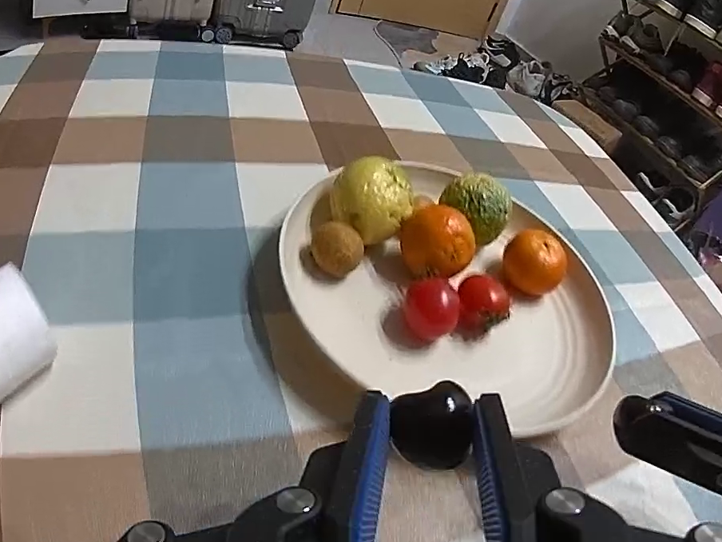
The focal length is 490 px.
Question: Would it be wrong to say the part of the plate seen at (547, 359) is in the left half of the picture?
Answer: yes

Question: Which side should I shove the plate seen at (547, 359) from, left or right, so it slides out of the frame across the more distant side edge?
Answer: right

